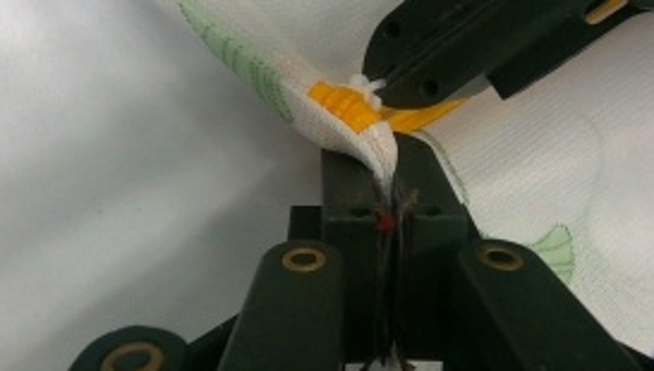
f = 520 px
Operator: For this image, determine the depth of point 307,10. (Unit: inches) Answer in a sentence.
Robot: Point 307,10 is at a depth of 5.0 inches.
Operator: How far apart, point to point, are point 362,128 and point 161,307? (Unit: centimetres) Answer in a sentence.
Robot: Taking depth into account, point 362,128 and point 161,307 are 5.9 centimetres apart.
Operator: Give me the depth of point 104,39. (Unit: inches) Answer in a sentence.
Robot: The distance between the lens and point 104,39 is 4.8 inches.
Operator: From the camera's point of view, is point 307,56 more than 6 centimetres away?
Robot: yes
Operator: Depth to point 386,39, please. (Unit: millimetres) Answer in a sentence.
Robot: The depth of point 386,39 is 91 millimetres.
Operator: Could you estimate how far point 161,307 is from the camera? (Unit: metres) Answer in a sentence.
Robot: The estimated depth of point 161,307 from the camera is 0.110 metres.
